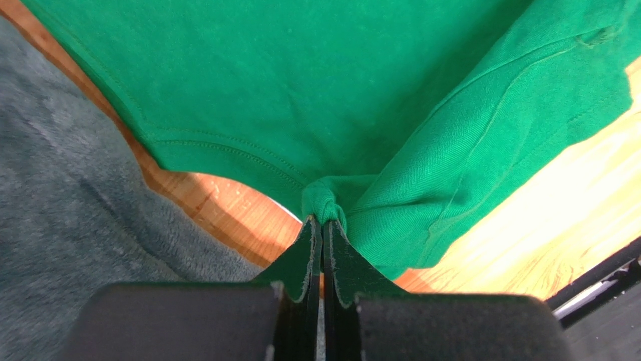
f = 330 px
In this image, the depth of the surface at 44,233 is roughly 13 cm.
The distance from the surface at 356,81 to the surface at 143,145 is 14 cm.
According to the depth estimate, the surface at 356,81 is 20 cm from the camera.
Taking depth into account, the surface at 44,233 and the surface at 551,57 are 26 cm apart.
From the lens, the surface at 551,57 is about 18 cm away.
